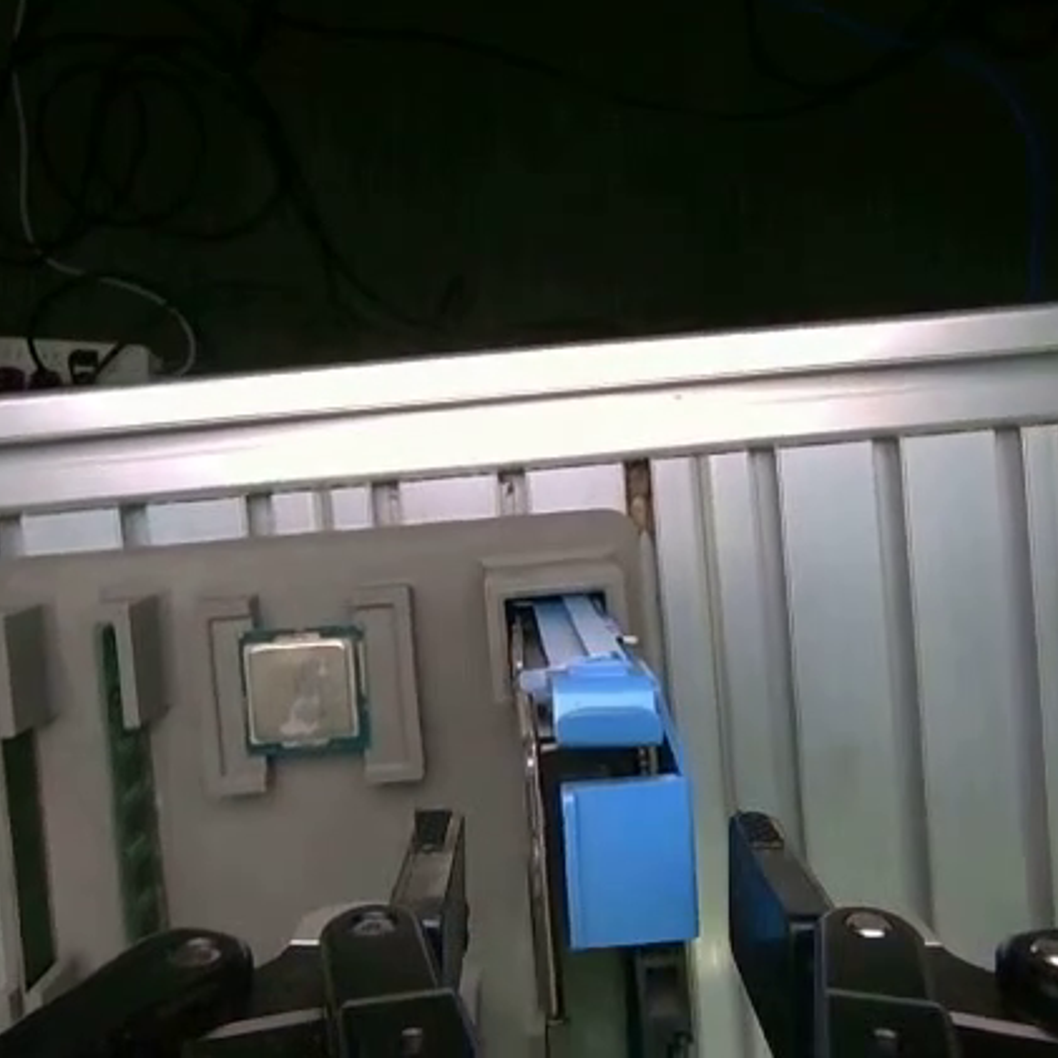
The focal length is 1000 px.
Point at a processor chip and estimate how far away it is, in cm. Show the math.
Location: (300, 674)
Edge pixels: (299, 632), (306, 747)
Apparent size = √((306 - 299)² + (747 - 632)²) = 115 px
True size ≈ 3.5 cm
Distance from the camera = focal length × true size / apparent size = 1000 × 3.5 / 115 = 30.4 cm
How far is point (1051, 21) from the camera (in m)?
1.163
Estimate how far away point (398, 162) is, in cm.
114.3
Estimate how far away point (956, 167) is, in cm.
116.5
